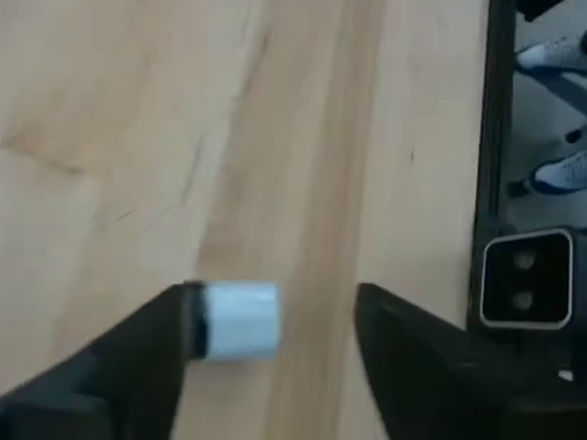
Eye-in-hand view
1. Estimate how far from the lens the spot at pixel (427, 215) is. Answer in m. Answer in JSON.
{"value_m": 0.252}
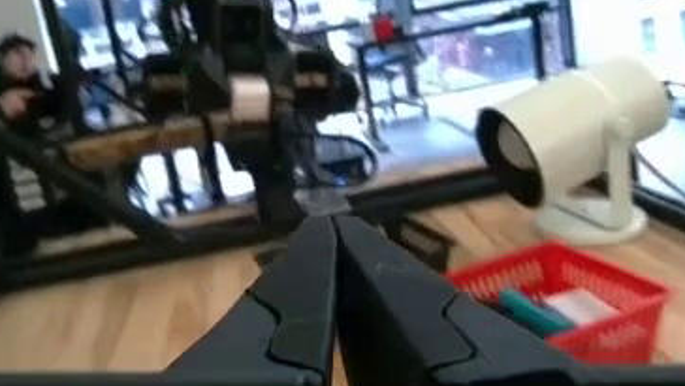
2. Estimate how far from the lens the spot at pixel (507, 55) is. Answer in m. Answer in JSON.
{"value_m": 4.353}
